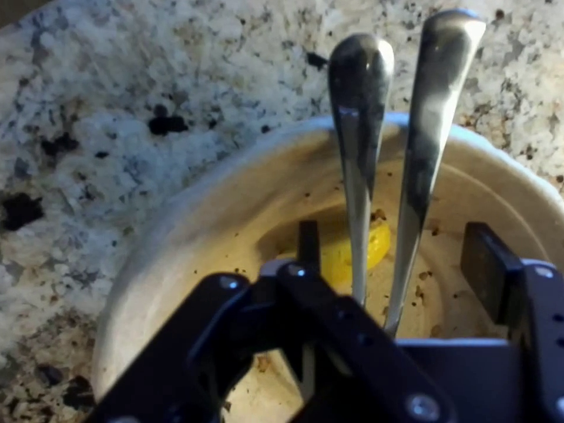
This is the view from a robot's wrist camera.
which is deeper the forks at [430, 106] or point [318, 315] The forks at [430, 106]
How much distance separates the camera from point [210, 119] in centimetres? ~21.1 centimeters
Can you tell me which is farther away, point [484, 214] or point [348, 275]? Point [348, 275]
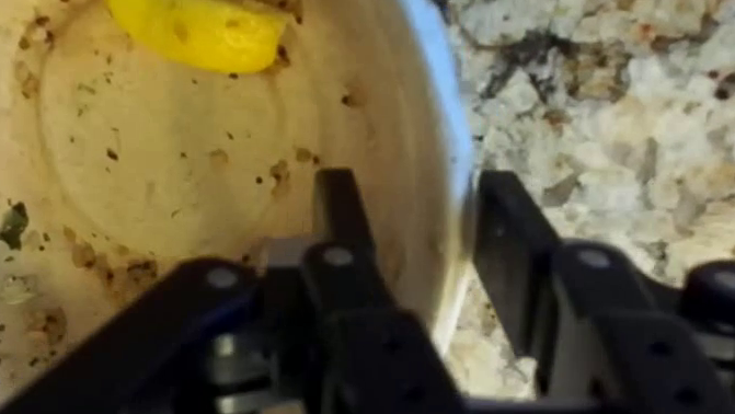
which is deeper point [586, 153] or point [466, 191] Point [586, 153]
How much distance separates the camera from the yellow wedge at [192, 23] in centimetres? ~19.2 centimeters
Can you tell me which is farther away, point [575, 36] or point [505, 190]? Point [575, 36]
